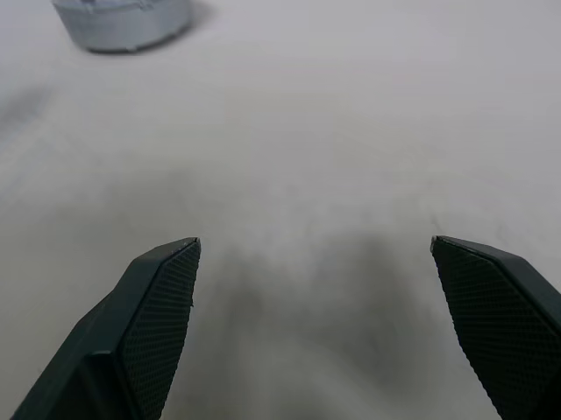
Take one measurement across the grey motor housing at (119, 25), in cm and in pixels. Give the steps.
Actual size: about 8.4 cm
Edge pixels: (65, 25), (187, 25)
Size in the image = 187 - 65 = 122 px
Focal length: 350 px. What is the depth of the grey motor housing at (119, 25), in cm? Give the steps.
Depth = focal length * actual size / size in the image = 350 * 8.4 / 122 = 24.1 cm
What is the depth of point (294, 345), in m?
0.107
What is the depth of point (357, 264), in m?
0.123
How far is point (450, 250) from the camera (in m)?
0.093
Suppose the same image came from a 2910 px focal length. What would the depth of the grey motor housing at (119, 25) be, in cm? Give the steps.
Depth = focal length * actual size / size in the image = 2910 * 8.4 / 122 = 200.4 cm
